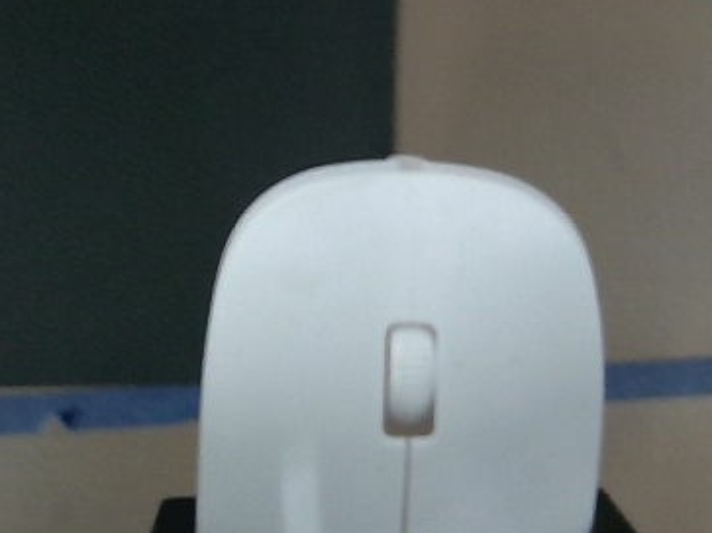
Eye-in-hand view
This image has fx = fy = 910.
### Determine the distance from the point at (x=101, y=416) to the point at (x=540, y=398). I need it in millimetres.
122 mm

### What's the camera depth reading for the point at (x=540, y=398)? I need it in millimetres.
130 mm

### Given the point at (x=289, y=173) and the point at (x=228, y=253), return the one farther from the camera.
The point at (x=289, y=173)

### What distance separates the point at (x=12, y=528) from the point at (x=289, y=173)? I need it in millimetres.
110 mm

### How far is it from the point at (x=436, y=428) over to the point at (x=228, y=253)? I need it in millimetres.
38 mm

